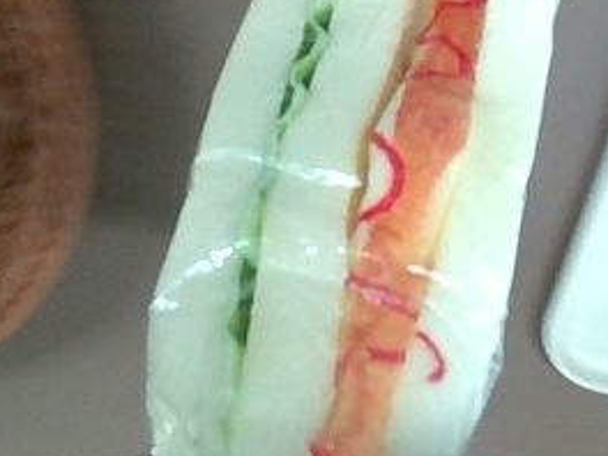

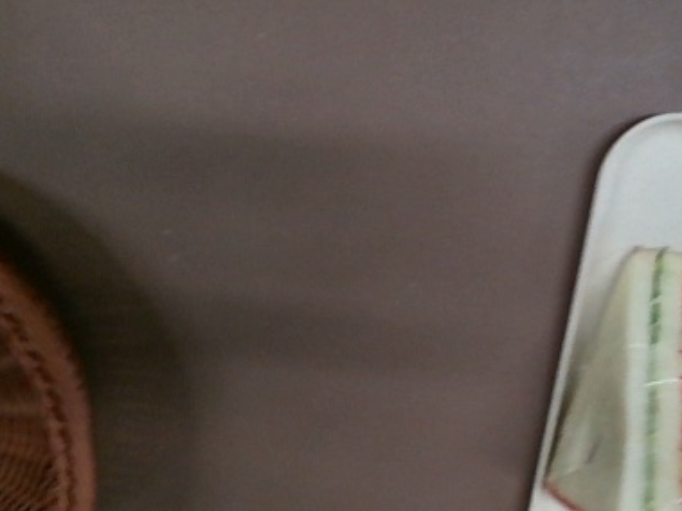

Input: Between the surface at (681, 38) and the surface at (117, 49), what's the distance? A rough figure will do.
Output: Around 27 cm.
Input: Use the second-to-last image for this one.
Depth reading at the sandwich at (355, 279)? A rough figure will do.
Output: Around 11 cm.
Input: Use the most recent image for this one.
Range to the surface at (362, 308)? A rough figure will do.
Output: Around 37 cm.
